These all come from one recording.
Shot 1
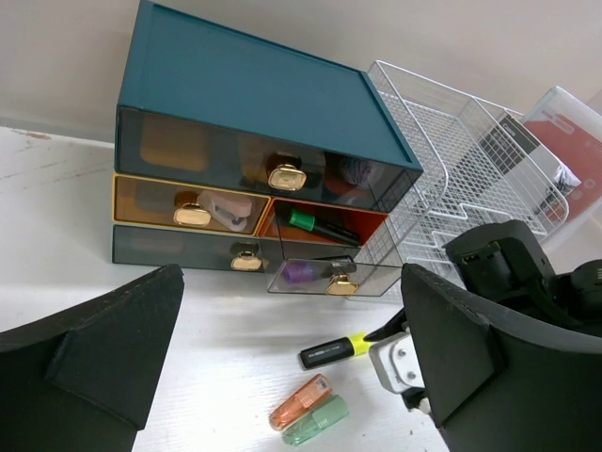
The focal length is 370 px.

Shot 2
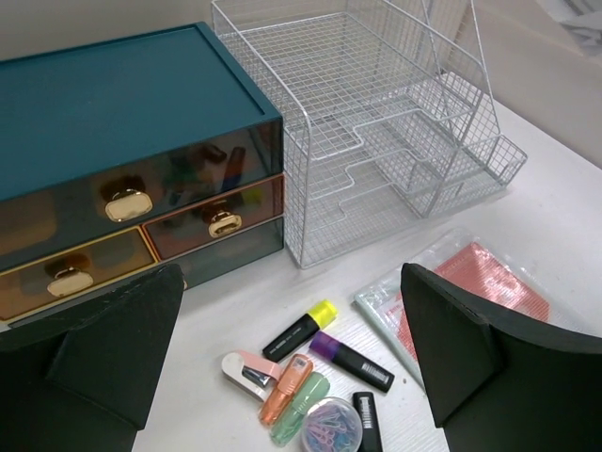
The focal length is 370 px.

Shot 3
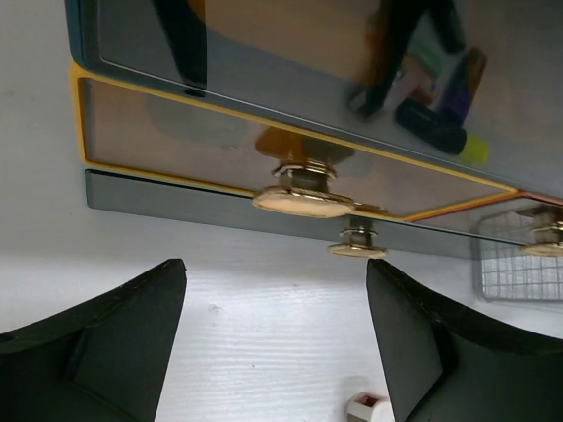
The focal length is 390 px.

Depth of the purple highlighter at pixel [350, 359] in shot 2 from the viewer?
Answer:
Looks like 434 mm.
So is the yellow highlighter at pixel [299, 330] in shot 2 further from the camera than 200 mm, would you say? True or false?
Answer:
true
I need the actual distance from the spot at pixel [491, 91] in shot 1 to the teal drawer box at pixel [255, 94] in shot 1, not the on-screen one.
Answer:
Estimated: 554 mm.
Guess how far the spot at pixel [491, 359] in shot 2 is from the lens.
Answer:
I'd estimate 78 mm.
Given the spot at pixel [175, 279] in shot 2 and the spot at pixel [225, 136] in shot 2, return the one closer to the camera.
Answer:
The spot at pixel [175, 279] in shot 2, by the look of it.
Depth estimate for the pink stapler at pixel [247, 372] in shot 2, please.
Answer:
414 mm.
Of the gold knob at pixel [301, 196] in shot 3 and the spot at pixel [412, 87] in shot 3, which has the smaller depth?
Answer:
Looks like the spot at pixel [412, 87] in shot 3.
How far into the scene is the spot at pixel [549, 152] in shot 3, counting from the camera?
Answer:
Around 126 mm.
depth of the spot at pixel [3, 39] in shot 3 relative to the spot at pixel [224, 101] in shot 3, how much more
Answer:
124 mm, approximately.
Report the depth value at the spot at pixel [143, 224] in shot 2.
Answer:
The camera is 371 mm from the spot at pixel [143, 224] in shot 2.
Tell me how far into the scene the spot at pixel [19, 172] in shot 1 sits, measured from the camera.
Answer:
I'd estimate 497 mm.
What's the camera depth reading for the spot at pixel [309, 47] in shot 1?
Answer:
It's 582 mm away.
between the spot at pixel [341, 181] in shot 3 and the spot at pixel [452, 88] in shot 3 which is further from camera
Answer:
The spot at pixel [341, 181] in shot 3 sits farther back.
